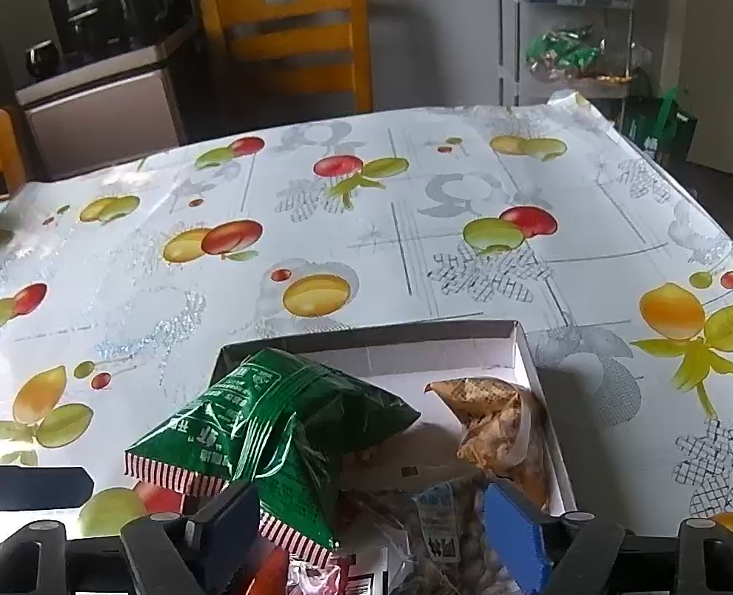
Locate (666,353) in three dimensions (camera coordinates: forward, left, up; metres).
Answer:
(0.348, -0.212, -0.035)

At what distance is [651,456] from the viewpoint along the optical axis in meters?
0.29

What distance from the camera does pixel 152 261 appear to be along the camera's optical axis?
20.18 inches

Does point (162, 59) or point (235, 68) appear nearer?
point (162, 59)

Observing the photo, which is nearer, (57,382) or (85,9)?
(57,382)

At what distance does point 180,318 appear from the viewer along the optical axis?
0.44 m

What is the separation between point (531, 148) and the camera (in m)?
0.61

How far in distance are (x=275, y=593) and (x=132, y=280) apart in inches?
13.78

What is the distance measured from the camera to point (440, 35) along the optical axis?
1426mm

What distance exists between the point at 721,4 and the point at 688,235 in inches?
69.90

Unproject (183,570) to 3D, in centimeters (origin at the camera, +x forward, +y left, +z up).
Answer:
(7.1, 2.7, -4.0)

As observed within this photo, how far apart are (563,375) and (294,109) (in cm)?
128.3

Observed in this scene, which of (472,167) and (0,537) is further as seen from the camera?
(472,167)

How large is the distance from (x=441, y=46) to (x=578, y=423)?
1383 mm

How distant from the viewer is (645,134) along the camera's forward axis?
1.39 m

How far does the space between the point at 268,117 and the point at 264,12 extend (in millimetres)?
300

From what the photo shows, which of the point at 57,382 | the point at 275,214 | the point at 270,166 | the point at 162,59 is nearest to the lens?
the point at 57,382

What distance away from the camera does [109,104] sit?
1143mm

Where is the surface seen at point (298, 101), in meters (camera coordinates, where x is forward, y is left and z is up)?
(1.438, 0.183, 0.537)

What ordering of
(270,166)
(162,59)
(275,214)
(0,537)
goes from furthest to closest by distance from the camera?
1. (162,59)
2. (270,166)
3. (275,214)
4. (0,537)

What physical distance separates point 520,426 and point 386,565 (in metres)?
0.10

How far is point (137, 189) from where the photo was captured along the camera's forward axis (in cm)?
65.1

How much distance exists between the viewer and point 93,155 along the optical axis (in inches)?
47.71
